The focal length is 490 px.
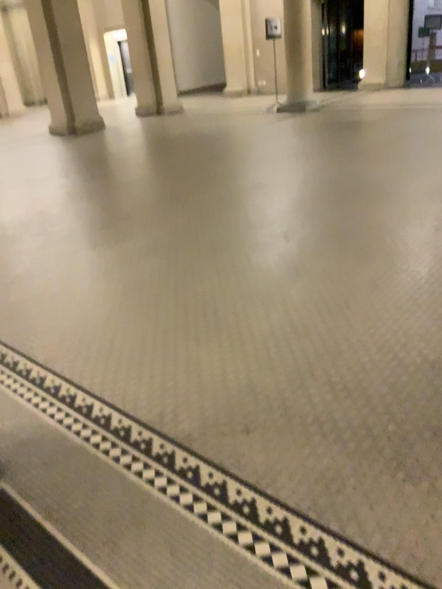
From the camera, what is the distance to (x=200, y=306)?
290 cm

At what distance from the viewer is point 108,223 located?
453 centimetres

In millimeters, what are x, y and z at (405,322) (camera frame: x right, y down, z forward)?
(937, 172, 2500)

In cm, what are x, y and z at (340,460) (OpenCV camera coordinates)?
(42, 60, 173)

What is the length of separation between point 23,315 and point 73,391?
0.99 meters

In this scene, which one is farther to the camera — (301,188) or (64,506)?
(301,188)

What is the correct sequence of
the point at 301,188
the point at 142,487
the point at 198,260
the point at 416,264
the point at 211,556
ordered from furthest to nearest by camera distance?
the point at 301,188, the point at 198,260, the point at 416,264, the point at 142,487, the point at 211,556

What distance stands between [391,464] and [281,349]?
823mm

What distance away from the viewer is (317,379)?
2150 mm

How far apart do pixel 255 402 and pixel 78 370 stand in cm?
91

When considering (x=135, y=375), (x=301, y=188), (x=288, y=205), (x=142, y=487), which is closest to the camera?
(x=142, y=487)

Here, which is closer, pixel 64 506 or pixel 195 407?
pixel 64 506

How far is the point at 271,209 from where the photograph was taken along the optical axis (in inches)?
173

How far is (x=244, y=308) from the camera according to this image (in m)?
2.82

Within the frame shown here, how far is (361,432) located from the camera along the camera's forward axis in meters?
1.84

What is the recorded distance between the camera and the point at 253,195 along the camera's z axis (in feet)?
15.9

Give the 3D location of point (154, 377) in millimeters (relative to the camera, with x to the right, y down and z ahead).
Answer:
(-305, 415, 2295)

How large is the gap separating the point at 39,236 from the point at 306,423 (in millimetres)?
3311

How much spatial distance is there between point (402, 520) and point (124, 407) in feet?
3.81

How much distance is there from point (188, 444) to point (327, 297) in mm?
1321

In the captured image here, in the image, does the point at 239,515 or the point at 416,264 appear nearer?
the point at 239,515

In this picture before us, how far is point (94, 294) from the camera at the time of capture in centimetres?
318

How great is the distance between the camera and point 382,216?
13.0 feet
